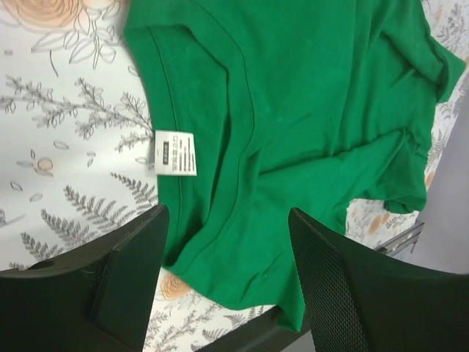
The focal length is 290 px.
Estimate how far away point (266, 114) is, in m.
0.24
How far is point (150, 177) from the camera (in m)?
0.21
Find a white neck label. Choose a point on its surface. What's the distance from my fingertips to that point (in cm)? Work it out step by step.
Where the fingertips would meet: at (226, 213), depth ≈ 14.9 cm
White neck label: at (176, 153), depth ≈ 20.4 cm
Ahead = object depth - fingertip depth = 20.4 - 14.9 = 5.5 cm
Right of the fingertips ≈ -3.5 cm
Down from the fingertips ≈ -3.6 cm
Distance = √(ahead² + right² + down²) = √(5.5² + (-3.5)² + (-3.6)²) = 7.4 cm
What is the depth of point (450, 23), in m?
0.41
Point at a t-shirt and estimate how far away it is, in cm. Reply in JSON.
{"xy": [308, 96], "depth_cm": 24.7}
